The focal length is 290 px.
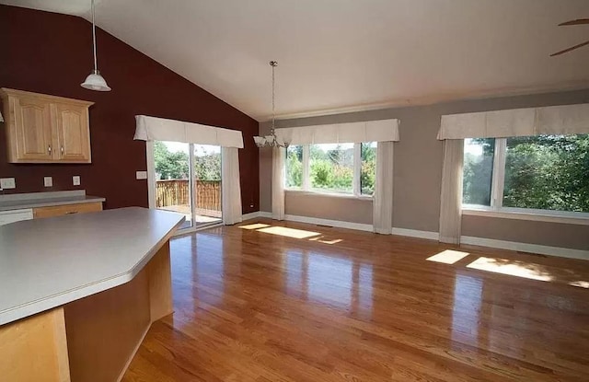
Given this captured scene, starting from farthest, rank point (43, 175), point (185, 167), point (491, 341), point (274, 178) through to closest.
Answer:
point (274, 178)
point (185, 167)
point (43, 175)
point (491, 341)

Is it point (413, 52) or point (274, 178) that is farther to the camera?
point (274, 178)

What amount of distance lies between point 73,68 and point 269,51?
8.88 feet

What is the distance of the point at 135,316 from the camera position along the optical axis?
2.18 meters

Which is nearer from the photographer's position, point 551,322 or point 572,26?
point 551,322

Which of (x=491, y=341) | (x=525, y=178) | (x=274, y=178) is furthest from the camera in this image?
(x=274, y=178)

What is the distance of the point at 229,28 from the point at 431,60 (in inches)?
108

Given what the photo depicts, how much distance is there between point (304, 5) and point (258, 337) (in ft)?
11.1

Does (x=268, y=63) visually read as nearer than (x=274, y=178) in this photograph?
Yes

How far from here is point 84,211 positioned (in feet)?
12.1

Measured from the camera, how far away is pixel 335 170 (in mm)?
6398

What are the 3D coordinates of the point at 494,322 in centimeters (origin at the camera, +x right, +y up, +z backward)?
(175, -115, -251)

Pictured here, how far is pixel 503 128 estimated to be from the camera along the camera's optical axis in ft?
14.6

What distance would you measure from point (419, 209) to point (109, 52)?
576cm

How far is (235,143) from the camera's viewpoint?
251 inches

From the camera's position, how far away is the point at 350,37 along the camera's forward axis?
3.64 metres

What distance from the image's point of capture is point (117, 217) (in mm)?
2447

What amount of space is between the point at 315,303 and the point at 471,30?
345 cm

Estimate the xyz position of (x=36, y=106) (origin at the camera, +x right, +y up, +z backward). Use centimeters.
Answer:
(-305, 100, -340)

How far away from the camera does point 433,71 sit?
13.5ft

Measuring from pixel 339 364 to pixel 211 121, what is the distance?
516cm

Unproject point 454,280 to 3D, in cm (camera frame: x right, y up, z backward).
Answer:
(189, -106, -341)

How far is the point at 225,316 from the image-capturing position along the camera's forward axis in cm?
261
